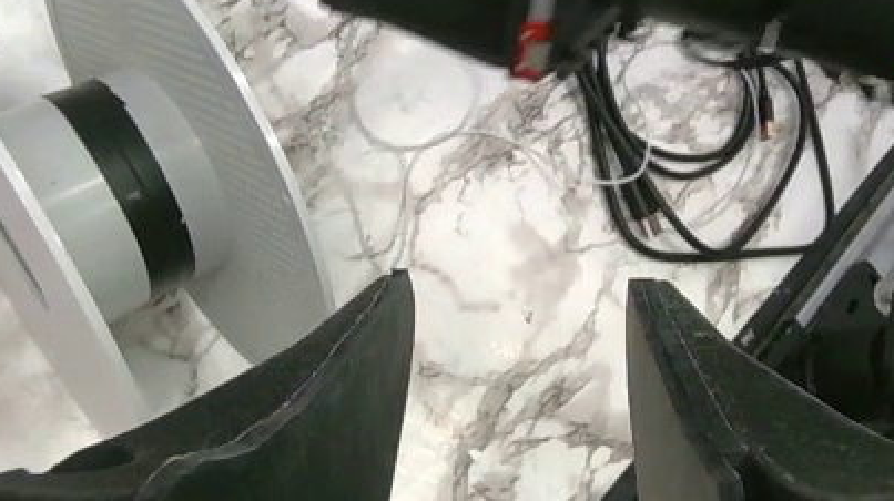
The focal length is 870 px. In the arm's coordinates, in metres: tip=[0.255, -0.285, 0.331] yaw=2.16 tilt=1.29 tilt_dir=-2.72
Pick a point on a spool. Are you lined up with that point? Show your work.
Spool: pixel (140, 182)
Spot straight below the gripper: (200, 441)
Gap right in the picture ≈ -0.053 m
Gap up in the picture ≈ 0.069 m
Picture right, in the arm's axes = (cos(yaw), sin(yaw)) = (cos(2.16), sin(2.16)) = (-0.556, 0.831)
Picture up, in the arm's axes = (-sin(yaw), cos(yaw)) = (-0.831, -0.556)
Move = gap right × picture right + gap up × picture up = -0.053 × (-0.556, 0.831) + 0.069 × (-0.831, -0.556) = (-0.028, -0.082) m
Target = tip + move = (0.255, -0.285) + (-0.028, -0.082) = (0.227, -0.367) m
Length of the move = √((-0.028)² + (-0.082)²) = 0.087 m
Lined up (within 0.02 m)? 0.087 ≥ 0.02, so no
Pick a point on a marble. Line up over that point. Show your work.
Marble: pixel (495, 220)
Spot straight below the gripper: (200, 441)
Gap right in the picture ≈ 0.147 m
Gap up in the picture ≈ 0.133 m
Picture right, in the arm's axes = (cos(yaw), sin(yaw)) = (cos(2.16), sin(2.16)) = (-0.556, 0.831)
Picture up, in the arm's axes = (-sin(yaw), cos(yaw)) = (-0.831, -0.556)
Move = gap right × picture right + gap up × picture up = 0.147 × (-0.556, 0.831) + 0.133 × (-0.831, -0.556) = (-0.192, 0.048) m
Target = tip + move = (0.255, -0.285) + (-0.192, 0.048) = (0.063, -0.237) m
Length of the move = √((-0.192)² + 0.048²) = 0.198 m
Lined up already (within 0.02 m)? 0.198 ≥ 0.02, so no
